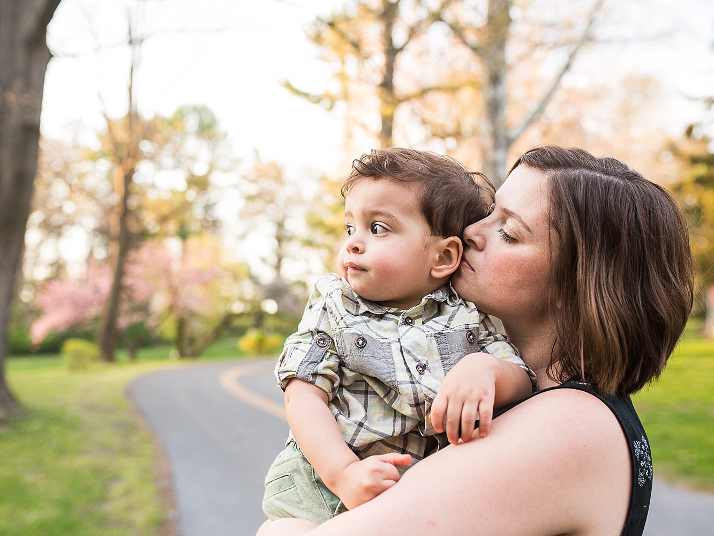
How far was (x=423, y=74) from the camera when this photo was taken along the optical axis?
1218 centimetres

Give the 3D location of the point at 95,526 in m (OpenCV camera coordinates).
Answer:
(-2.32, 2.29, 5.46)

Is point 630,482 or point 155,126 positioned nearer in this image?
point 630,482

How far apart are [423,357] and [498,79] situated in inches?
284

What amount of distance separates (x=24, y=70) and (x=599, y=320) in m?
9.46

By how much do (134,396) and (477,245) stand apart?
1267 centimetres

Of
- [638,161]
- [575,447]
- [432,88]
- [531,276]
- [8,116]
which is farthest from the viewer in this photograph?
[638,161]

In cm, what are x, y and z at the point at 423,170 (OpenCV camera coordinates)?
(17, -25, 158)

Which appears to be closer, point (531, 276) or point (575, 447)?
point (575, 447)

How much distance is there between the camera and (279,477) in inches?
60.8

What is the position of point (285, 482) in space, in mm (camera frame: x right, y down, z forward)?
(-176, 529, 1526)

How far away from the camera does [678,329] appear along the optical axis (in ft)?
4.58

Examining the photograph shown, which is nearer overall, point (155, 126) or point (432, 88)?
point (432, 88)

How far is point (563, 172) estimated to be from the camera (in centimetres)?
145

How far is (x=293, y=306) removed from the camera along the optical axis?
32.3 m

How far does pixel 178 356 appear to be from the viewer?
29150 millimetres

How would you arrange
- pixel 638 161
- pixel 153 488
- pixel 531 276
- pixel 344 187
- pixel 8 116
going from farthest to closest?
pixel 638 161, pixel 8 116, pixel 153 488, pixel 344 187, pixel 531 276

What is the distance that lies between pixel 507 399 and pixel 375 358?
30cm

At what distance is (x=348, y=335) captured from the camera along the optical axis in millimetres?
1461

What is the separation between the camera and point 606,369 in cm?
131

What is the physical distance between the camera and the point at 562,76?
8.38 metres

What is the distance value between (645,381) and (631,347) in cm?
12

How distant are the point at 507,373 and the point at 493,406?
0.46 feet
